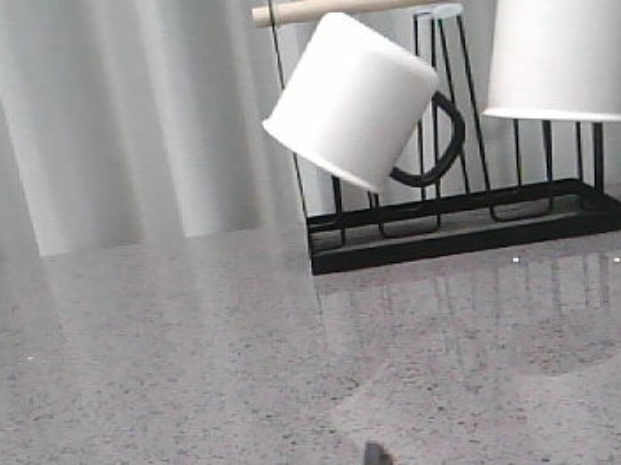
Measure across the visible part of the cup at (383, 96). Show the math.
Actual span ≈ 8.7 cm
Edge pixels: (337, 175), (410, 52)
Span in pixels = √((410 - 337)² + (175 - 52)²) = 143 px
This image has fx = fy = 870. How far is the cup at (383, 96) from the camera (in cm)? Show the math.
Distance from the camera = focal length · actual span / span in pixels = 870 · 8.7 / 143 = 52.9 cm
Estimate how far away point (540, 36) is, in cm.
54.2
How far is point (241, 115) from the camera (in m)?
0.772
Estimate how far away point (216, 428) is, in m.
0.394
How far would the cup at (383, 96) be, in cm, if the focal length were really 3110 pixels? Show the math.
Distance from the camera = focal length · actual span / span in pixels = 3110 · 8.7 / 143 = 189.2 cm
